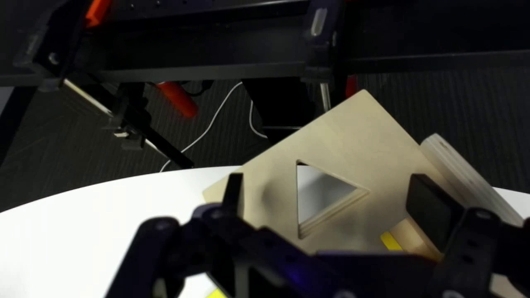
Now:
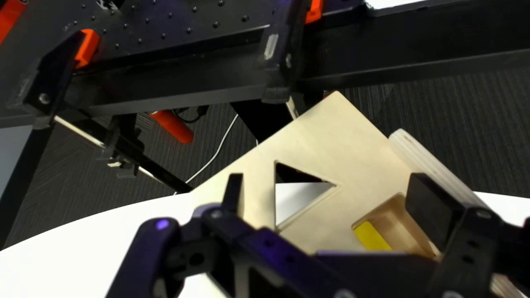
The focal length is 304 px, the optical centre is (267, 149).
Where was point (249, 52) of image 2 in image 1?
[280, 26]
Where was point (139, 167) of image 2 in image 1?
[145, 139]
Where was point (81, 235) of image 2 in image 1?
[78, 204]
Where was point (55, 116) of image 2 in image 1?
[65, 79]
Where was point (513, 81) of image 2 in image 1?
[508, 78]
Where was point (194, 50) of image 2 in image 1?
[219, 19]
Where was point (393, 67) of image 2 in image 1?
[436, 55]
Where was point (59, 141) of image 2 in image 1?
[42, 104]
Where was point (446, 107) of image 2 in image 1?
[441, 99]
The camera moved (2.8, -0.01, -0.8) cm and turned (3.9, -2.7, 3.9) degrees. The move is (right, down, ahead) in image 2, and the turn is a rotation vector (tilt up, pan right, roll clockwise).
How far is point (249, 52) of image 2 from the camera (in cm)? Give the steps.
Match in image 1: (280, 26)
Lens distortion: small
Corrected for the turn = (280, 26) rotated by (-3.9, 2.7, -3.9) degrees = (286, 48)
Parallax in x = 286 - 249 = 37 px
Pixels from centre = 286 - 267 = 19 px
Depth = (focal length × move right - pixels from centre × move ahead) / parallax = (304 × 2.8 - 19 × (-0.8)) / 37 = (851.2 - (-15.2)) / 37 = 866.4 / 37 = 23.4 cm
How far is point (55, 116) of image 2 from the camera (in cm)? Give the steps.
Match in image 1: (65, 79)
Lens distortion: small
Corrected for the turn = (65, 79) rotated by (-3.9, 2.7, -3.9) degrees = (84, 115)
Parallax in x = 84 - 55 = 29 px
Pixels from centre = 84 - 267 = -183 px
Depth = (focal length × move right - pixels from centre × move ahead) / parallax = (304 × 2.8 - (-183) × (-0.8)) / 29 = (851.2 - 146.4) / 29 = 704.8 / 29 = 24.3 cm
